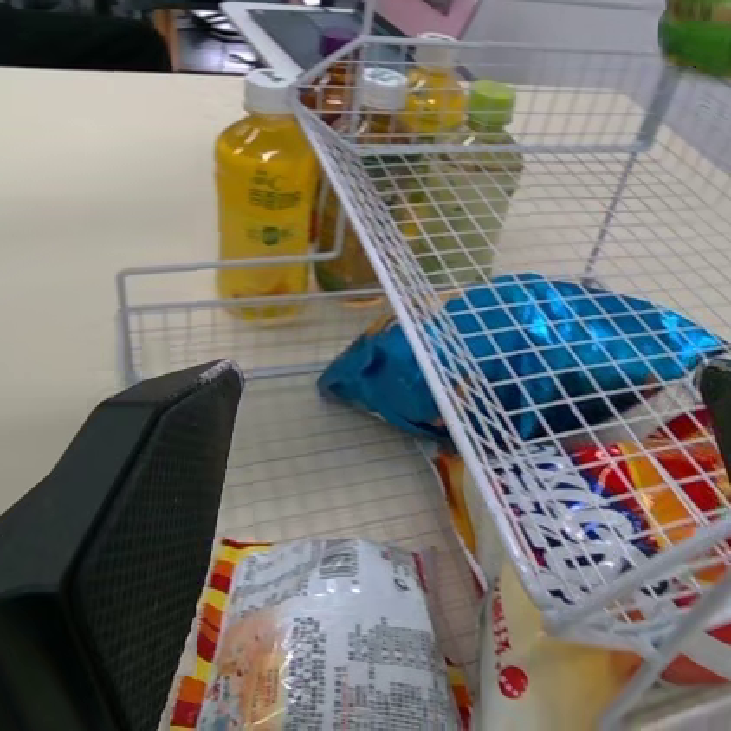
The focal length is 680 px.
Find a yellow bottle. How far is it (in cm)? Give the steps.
Pixel: (267, 168)
Edges: (266, 70), (266, 295)
Size in pixels = 295 − 70 = 225 px
Actual size ≈ 12.8 cm
Depth = focal length × actual size ÷ size in pixels = 680 × 12.8 ÷ 225 = 38.7 cm
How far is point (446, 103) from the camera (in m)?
0.413
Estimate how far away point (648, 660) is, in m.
0.147
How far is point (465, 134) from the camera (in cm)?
41.3
